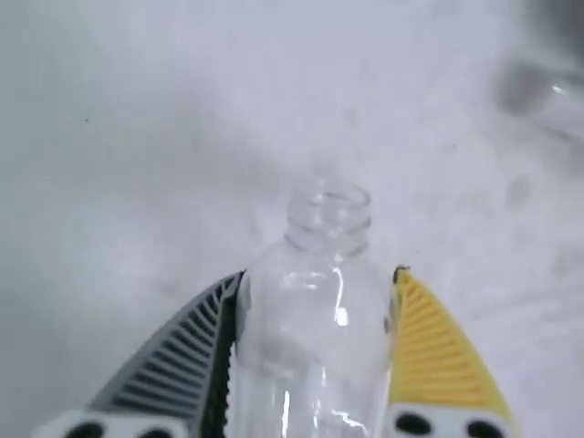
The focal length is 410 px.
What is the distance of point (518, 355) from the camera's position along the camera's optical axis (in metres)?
0.182

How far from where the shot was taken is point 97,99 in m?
0.169

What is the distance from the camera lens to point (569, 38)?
0.151 metres

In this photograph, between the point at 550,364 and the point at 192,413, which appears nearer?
the point at 192,413

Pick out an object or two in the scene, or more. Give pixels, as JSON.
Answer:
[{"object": "bottle", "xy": [310, 318]}]

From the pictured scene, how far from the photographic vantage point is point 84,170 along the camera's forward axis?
0.583ft

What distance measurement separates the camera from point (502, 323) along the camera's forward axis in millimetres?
179

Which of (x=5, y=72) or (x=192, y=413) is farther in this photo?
(x=5, y=72)

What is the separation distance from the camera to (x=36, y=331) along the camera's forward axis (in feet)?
0.665

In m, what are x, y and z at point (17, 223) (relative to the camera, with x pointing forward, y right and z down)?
(0.188, -0.125, 0.001)

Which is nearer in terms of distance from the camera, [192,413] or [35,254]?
[192,413]

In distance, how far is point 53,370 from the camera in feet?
0.683

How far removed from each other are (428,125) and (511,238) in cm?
5.8

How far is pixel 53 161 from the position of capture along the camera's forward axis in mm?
178

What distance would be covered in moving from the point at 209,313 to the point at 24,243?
131mm

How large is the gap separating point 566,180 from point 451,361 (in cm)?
10.9

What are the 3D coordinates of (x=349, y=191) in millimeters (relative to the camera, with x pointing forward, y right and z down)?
(167, 22, -12)

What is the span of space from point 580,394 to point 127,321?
211mm
